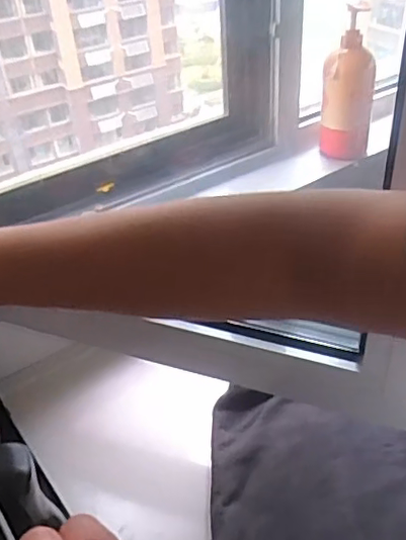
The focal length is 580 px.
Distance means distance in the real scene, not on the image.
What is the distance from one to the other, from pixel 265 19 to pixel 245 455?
690mm

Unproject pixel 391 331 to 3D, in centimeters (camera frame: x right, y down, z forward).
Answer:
(11.7, 3.8, 34.9)

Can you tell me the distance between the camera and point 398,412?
54.3 cm

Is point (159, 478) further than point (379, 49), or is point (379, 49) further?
point (379, 49)

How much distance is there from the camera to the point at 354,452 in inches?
26.75

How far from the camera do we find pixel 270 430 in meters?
0.709

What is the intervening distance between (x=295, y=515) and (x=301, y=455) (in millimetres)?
78

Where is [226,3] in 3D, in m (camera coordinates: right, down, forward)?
(0.040, -0.402, 0.899)

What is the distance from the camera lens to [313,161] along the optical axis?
1043 millimetres

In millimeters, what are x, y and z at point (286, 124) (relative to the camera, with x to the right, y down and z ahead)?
(153, -258, 1045)

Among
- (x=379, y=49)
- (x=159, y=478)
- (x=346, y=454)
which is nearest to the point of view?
(x=346, y=454)

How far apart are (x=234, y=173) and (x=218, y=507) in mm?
564

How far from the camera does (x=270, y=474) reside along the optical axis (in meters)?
0.660

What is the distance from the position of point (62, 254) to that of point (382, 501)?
47.5 cm

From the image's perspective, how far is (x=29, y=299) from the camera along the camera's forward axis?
371 millimetres

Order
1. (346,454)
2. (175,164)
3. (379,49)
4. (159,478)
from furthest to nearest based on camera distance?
(379,49) > (175,164) > (159,478) > (346,454)

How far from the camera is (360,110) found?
3.159 ft

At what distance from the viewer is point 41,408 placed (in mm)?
903

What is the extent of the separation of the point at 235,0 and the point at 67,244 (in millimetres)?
670

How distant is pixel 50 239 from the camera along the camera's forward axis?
366mm

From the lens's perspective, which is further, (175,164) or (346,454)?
(175,164)

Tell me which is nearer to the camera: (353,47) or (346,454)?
(346,454)

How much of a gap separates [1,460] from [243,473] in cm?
27.4
